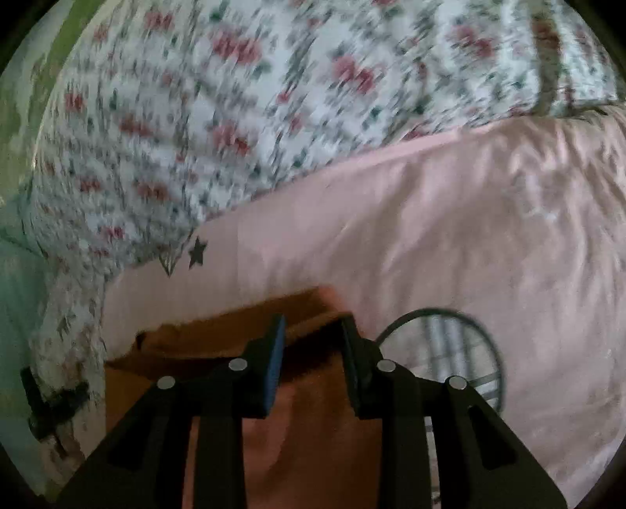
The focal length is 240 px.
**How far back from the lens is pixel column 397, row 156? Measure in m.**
0.238

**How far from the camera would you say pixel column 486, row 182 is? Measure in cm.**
17.7

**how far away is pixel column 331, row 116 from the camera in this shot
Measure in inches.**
8.8

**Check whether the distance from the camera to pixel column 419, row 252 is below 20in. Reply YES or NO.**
YES

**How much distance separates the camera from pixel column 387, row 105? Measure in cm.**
20.8

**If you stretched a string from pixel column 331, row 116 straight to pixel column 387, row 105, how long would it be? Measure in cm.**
6.1

